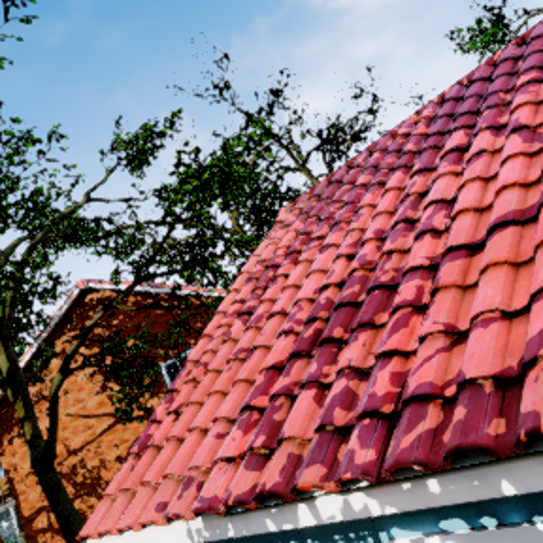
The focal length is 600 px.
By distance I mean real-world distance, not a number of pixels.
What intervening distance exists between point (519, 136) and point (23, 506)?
77.0 ft

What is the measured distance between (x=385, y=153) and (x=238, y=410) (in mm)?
4618

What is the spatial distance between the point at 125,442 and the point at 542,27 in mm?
20775

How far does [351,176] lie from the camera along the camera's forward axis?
377 inches

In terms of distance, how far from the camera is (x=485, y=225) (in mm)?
5191

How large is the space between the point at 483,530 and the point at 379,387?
45.5 inches

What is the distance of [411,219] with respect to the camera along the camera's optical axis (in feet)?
21.1

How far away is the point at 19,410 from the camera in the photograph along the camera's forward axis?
16200 millimetres

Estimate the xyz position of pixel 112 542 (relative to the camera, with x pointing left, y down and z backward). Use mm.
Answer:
(1737, 2919, -7475)

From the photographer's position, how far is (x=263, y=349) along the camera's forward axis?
7.36m

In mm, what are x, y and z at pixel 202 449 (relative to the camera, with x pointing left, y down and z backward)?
(676, 1752, -6627)

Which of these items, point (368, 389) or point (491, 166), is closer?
point (368, 389)

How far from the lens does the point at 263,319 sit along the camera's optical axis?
8168 mm

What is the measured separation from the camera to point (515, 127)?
570cm

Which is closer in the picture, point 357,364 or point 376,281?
point 357,364

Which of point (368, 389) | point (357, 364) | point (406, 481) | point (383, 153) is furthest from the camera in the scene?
point (383, 153)

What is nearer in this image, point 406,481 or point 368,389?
point 406,481

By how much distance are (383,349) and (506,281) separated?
1.15 metres

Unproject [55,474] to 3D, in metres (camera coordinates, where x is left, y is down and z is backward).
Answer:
(5.18, 4.75, -16.16)

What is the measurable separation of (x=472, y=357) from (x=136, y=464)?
5.59 m

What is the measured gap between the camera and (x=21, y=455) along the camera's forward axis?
24099mm

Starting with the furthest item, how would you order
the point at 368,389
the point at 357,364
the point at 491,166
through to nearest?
1. the point at 491,166
2. the point at 357,364
3. the point at 368,389

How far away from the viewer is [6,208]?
15.1 m
